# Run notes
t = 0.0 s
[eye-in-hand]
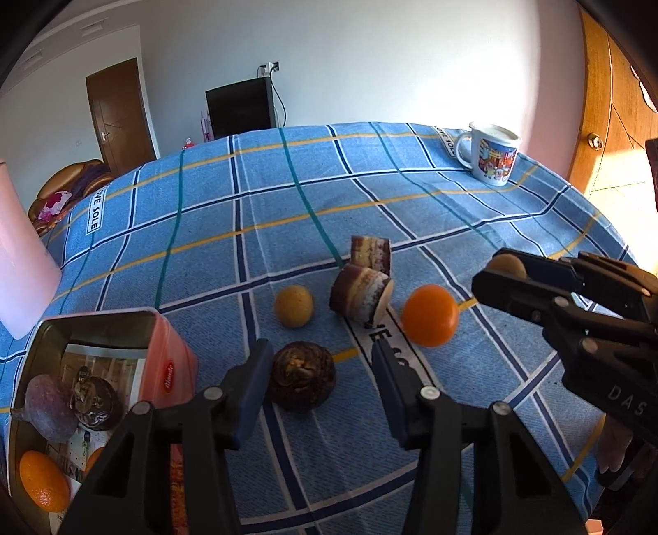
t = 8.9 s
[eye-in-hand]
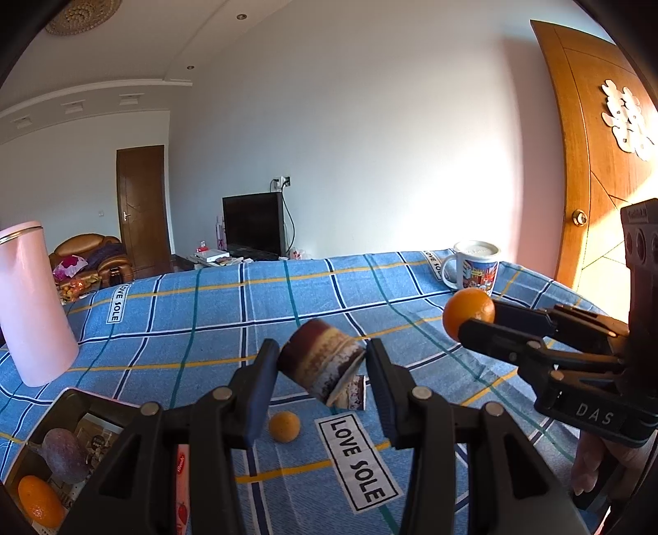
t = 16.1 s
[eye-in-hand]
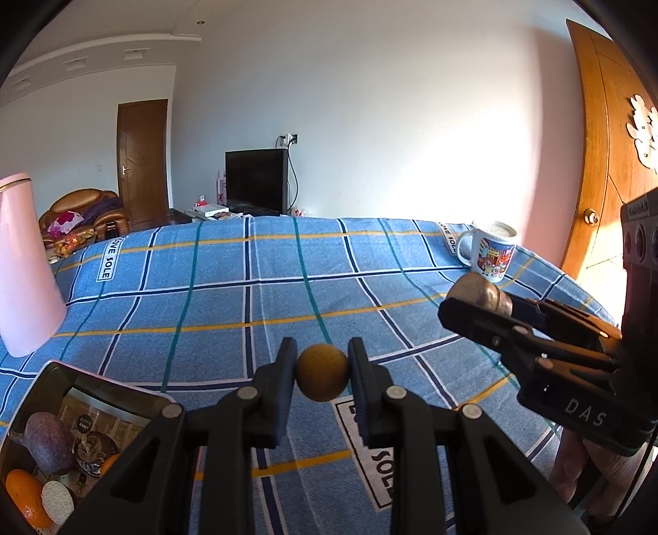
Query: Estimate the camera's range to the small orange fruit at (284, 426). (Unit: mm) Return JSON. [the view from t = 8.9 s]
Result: {"answer_mm": 170}
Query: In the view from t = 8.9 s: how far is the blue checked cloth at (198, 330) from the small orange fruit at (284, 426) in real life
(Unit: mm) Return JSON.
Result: {"answer_mm": 221}
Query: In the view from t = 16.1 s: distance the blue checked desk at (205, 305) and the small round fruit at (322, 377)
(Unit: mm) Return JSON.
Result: {"answer_mm": 224}
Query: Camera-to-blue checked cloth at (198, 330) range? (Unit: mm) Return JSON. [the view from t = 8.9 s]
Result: {"answer_mm": 327}
